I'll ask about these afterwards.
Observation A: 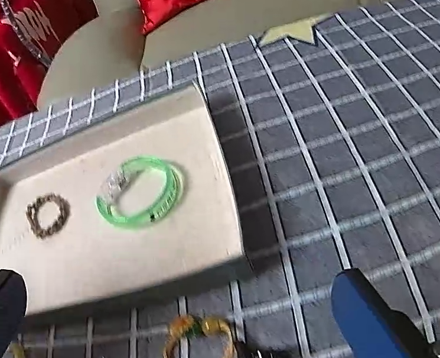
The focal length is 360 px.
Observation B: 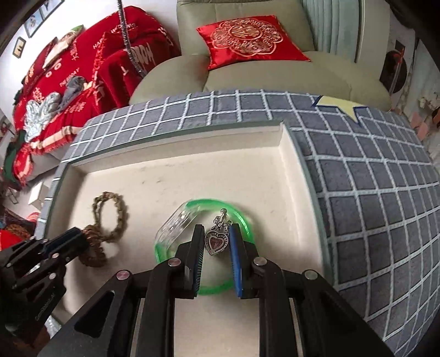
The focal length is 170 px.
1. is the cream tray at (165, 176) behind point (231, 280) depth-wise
yes
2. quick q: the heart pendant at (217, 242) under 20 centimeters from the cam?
yes
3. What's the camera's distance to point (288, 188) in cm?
14.2 centimeters
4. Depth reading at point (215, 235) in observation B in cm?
12.7 centimeters
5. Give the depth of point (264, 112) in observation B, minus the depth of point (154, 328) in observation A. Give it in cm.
-4.1 centimeters
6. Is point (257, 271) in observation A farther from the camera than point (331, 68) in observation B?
no
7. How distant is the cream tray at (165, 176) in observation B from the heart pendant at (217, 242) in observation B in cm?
8.8 centimeters
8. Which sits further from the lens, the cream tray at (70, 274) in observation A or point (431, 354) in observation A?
the cream tray at (70, 274) in observation A
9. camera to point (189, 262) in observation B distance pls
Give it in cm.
8.0 centimeters
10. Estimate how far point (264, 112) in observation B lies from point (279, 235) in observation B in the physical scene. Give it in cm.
15.9 centimeters
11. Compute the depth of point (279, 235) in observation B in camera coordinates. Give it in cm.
12.4 centimeters
